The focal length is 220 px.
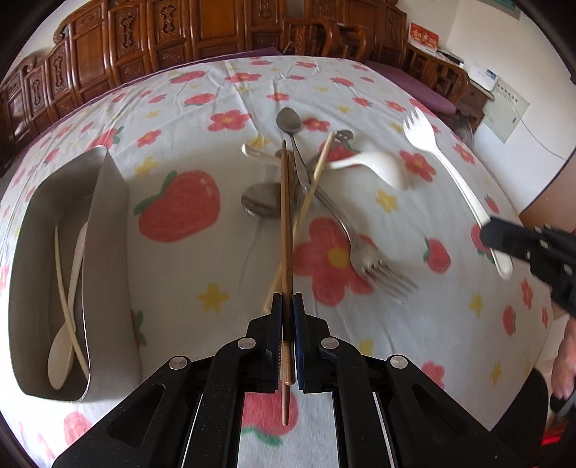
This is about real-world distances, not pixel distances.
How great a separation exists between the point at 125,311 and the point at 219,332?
70 millimetres

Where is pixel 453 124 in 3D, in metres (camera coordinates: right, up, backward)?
(0.876, 0.640, -0.790)

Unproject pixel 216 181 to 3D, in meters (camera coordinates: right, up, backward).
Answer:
(-0.064, 0.057, -0.187)

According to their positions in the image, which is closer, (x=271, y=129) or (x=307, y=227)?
(x=307, y=227)

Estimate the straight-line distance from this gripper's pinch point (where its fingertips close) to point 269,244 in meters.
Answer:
0.049

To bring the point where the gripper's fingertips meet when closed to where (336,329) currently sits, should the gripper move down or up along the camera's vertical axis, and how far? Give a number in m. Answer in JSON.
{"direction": "down", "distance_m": 0.021}

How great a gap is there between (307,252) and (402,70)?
59.05 inches

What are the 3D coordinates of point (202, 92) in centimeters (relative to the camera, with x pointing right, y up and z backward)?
(-14.3, 25.6, -28.7)

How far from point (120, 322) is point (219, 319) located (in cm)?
6.8

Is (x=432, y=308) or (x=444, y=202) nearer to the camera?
(x=432, y=308)

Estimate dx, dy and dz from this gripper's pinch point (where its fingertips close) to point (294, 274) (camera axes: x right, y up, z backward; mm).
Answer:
(5, 14, -21)

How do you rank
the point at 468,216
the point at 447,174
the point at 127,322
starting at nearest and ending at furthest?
1. the point at 127,322
2. the point at 468,216
3. the point at 447,174

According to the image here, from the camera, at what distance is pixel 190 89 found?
0.966 ft

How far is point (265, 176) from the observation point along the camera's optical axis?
7.60 inches

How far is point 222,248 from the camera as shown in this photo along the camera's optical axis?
157mm

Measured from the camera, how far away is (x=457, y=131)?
42.13 inches

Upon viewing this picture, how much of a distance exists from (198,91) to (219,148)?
0.638ft

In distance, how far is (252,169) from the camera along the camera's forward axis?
197mm

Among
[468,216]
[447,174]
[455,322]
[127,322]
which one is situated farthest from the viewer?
[447,174]

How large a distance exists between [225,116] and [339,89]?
22.4 centimetres

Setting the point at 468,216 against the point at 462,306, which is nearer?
the point at 462,306

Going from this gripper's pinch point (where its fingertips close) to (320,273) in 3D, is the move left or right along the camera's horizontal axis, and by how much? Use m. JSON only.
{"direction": "right", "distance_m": 0.024}

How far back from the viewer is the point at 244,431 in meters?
0.098

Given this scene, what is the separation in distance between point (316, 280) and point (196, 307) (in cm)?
8.4

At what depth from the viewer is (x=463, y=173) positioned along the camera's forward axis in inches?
9.55

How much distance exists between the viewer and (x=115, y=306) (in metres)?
0.106

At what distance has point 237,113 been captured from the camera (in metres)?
0.248
